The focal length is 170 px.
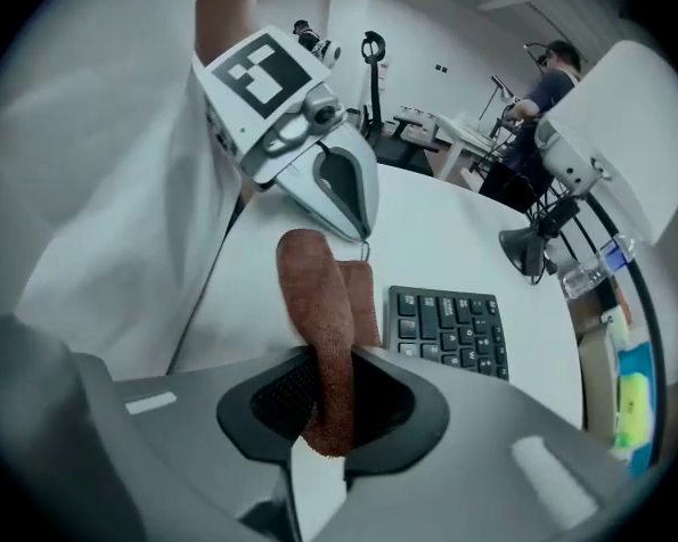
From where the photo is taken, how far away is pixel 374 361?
85mm

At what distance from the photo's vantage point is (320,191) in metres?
0.142

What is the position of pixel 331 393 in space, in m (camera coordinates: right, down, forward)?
(-0.004, 0.072, 0.090)

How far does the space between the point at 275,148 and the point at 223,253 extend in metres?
0.124

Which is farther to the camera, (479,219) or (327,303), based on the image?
(479,219)

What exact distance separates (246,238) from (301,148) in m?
0.116

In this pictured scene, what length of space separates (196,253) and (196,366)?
103mm

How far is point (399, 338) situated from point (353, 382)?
2.21 inches

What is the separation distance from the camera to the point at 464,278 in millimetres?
186

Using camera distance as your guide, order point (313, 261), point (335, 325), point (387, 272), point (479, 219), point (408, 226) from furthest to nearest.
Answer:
point (479, 219) > point (408, 226) > point (387, 272) > point (313, 261) > point (335, 325)

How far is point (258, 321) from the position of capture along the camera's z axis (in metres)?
0.140

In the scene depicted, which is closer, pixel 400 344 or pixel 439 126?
pixel 400 344

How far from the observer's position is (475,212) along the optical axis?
0.265m

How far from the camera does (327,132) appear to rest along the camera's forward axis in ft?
0.410

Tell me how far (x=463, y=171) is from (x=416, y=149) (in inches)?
79.04

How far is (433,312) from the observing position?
5.55 inches

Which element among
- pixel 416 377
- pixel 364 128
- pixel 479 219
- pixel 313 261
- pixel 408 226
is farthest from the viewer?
pixel 364 128

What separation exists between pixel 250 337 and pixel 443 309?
173 millimetres

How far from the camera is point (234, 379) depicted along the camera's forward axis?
0.180ft

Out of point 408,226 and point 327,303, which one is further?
point 408,226

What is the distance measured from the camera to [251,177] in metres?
0.117

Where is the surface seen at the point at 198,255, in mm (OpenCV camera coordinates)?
(-135, -14, 137)

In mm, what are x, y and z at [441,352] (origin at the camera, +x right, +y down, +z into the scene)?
(85, 68, 124)
